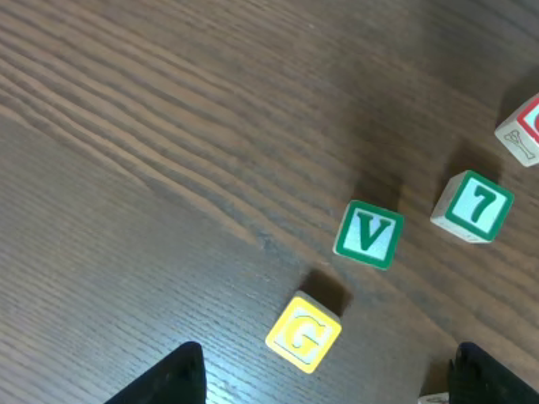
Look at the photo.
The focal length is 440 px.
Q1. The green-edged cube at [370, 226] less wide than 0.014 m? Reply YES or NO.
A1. NO

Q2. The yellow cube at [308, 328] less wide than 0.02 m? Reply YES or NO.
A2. NO

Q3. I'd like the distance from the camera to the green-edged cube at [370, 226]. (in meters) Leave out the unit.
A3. 0.233

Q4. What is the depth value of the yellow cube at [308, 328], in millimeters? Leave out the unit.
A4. 228

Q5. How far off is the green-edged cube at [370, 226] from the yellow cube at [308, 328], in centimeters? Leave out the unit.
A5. 6.2

